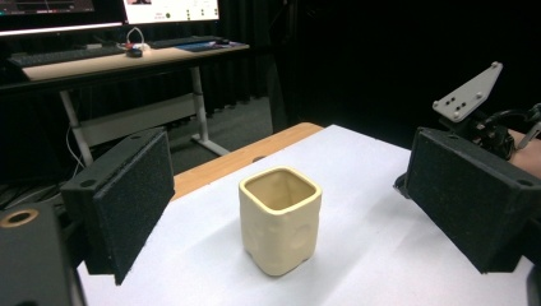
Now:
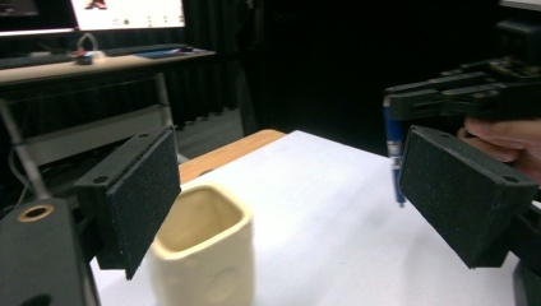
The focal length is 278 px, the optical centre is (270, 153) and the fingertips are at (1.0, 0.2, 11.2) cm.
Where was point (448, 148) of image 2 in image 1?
[458, 151]
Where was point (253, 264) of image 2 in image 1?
[318, 225]
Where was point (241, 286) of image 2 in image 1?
[310, 239]
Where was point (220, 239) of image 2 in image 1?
[304, 204]
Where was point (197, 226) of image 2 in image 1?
[273, 197]
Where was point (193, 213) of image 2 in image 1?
[271, 188]
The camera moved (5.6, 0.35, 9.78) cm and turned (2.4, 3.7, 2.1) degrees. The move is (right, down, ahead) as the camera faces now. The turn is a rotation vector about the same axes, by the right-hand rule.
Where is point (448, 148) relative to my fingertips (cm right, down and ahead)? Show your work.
Match in image 1: (458, 151)
Lens distortion: small, but there's too little parallax to triangulate reliably
Estimated depth ≈ 8.3 cm
Right of the camera = (x - centre x) × depth / focal length = (448 - 270) × 8.3 / 278 = 5.3 cm
Down from the camera = (y - centre y) × depth / focal length = (148 - 153) × 8.3 / 278 = -0.1 cm
From the fingertips = (right, down, depth) - fingertips = (5.3, -0.1, 8.3) - (1.0, 0.2, 11.2) = (4.3, -0.3, -2.9) cm
Between the fingers? maybe
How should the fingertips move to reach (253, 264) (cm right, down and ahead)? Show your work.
Match in image 1: (318, 225)
Lens distortion: small
Corrected for the turn = (318, 225) rotated by (-2.4, -3.7, -2.1) degrees = (303, 235)
Disparity in x = 303 - 253 = 50 px
Pixels from centre = 303 - 270 = 33 px
Depth = (focal length × move right - pixels from centre × move ahead) / disparity = (278 × 5.6 - 33 × 9.78) / 50 = (1556.8 - 322.74) / 50 = 1234.06 / 50 = 24.7 cm
Right of the camera = (x - centre x) × depth / focal length = (253 - 270) × 24.7 / 278 = -1.5 cm
Down from the camera = (y - centre y) × depth / focal length = (264 - 153) × 24.7 / 278 = 9.9 cm
From the fingertips = (right, down, depth) - fingertips = (-1.5, 9.9, 24.7) - (1.0, 0.2, 11.2) = (-2.5, 9.7, 13.5) cm
Between the fingers? no
